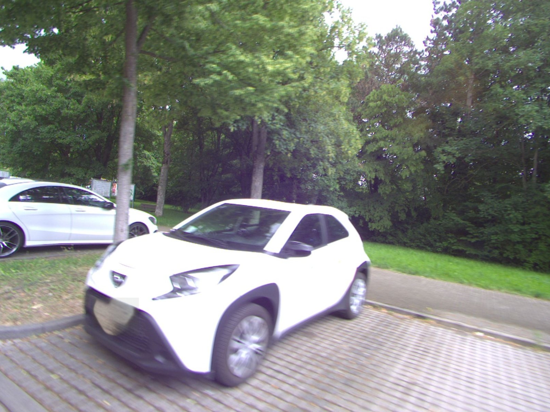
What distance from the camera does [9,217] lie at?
6137mm

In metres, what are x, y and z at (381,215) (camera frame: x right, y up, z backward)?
(7.23, -0.63, -22.89)

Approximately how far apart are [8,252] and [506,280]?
36.5ft

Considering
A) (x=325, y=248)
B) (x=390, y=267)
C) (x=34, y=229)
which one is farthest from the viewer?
(x=390, y=267)

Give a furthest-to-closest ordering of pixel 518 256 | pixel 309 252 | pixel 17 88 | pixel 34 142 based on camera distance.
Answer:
pixel 17 88, pixel 34 142, pixel 518 256, pixel 309 252

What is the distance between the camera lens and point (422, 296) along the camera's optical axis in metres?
6.14

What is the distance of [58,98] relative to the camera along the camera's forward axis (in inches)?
888

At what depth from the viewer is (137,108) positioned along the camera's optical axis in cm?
578

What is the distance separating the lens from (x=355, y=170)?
69.8ft

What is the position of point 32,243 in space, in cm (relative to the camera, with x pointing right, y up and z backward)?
(-459, -69, -650)

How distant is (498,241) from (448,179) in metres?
7.51

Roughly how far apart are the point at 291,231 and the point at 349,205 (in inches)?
863

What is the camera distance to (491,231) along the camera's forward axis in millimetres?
18305

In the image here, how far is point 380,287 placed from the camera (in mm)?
6548

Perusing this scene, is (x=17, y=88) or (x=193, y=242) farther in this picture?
(x=17, y=88)

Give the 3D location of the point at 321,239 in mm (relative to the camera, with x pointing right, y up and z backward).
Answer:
(554, -380, -3968)

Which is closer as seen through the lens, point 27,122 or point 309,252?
point 309,252

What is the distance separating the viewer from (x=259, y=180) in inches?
543

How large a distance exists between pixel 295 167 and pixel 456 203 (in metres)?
13.2

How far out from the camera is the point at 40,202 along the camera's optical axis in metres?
6.61

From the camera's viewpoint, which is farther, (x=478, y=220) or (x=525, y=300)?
(x=478, y=220)

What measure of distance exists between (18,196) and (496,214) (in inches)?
810

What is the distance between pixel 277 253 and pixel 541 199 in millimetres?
19448
